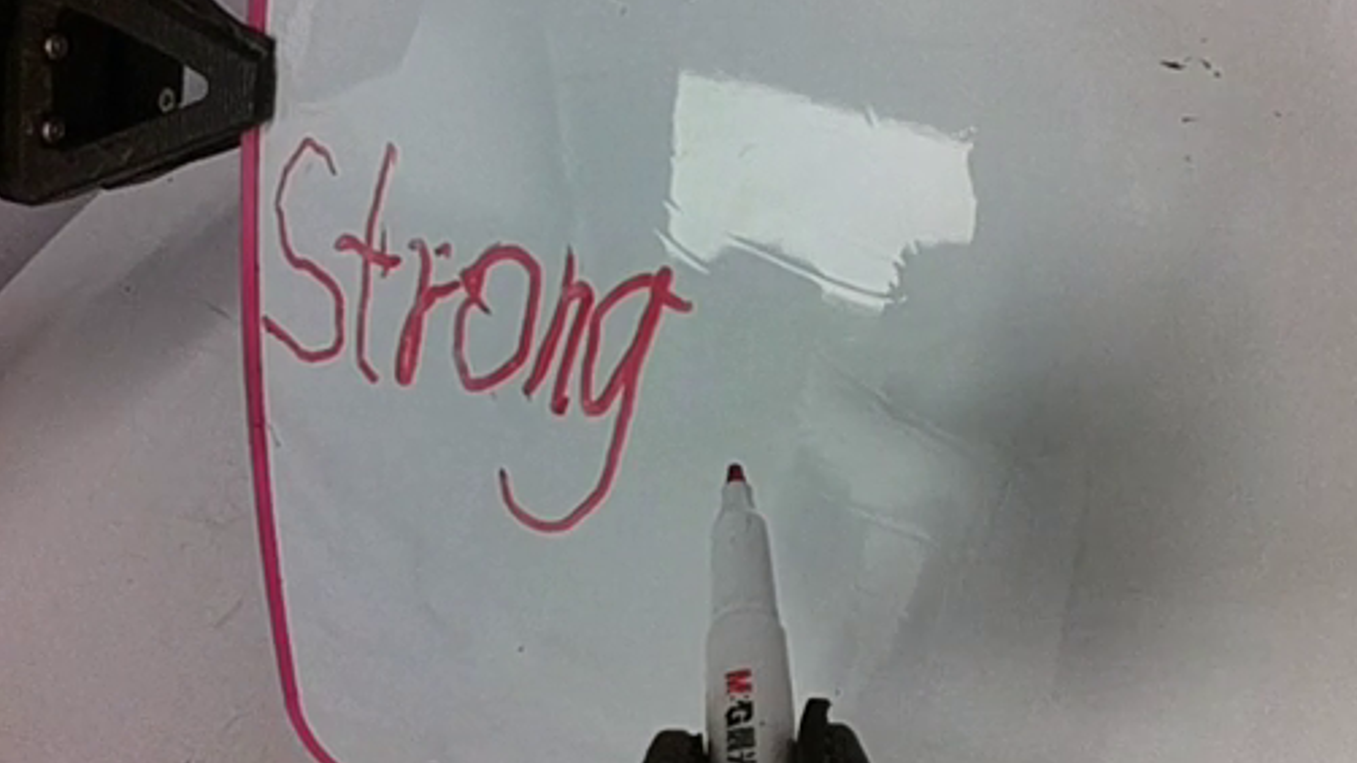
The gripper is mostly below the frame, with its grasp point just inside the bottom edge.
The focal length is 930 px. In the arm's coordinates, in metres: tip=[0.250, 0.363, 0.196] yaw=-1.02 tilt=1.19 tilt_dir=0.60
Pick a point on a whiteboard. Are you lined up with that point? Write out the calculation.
Whiteboard: pixel (1120, 328)
Spot straight below the gripper: (769, 761)
Gap right in the picture ≈ 0.063 m
Gap up in the picture ≈ 0.078 m
Picture right, in the arm's axes = (cos(yaw), sin(yaw)) = (cos(-1.02), sin(-1.02)) = (0.523, -0.852)
Picture up, in the arm's axes = (-sin(yaw), cos(yaw)) = (0.852, 0.523)
Move = gap right · picture right + gap up · picture up = 0.063 · (0.523, -0.852) + 0.078 · (0.852, 0.523) = (0.099, -0.013) m
Goal = tip + move = (0.250, 0.363) + (0.099, -0.013) = (0.349, 0.350) m
Length of the move = √(0.099² + (-0.013)²) = 0.100 m
Lined up (within 0.02 m)? 0.100 ≥ 0.02, so no
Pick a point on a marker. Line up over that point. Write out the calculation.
Marker: pixel (744, 677)
Spot straight below the gripper: (769, 761)
Gap right in the picture ≈ -0.002 m
Gap up in the picture ≈ 0.008 m
Picture right, in the arm's axes = (cos(yaw), sin(yaw)) = (cos(-1.02), sin(-1.02)) = (0.523, -0.852)
Picture up, in the arm's axes = (-sin(yaw), cos(yaw)) = (0.852, 0.523)
Move = gap right · picture right + gap up · picture up = -0.002 · (0.523, -0.852) + 0.008 · (0.852, 0.523) = (0.006, 0.006) m
Goal = tip + move = (0.250, 0.363) + (0.006, 0.006) = (0.256, 0.369) m
Length of the move = √(0.006² + 0.006²) = 0.008 m
Lined up to begin with (within 0.02 m)? 0.008 < 0.02, so yes
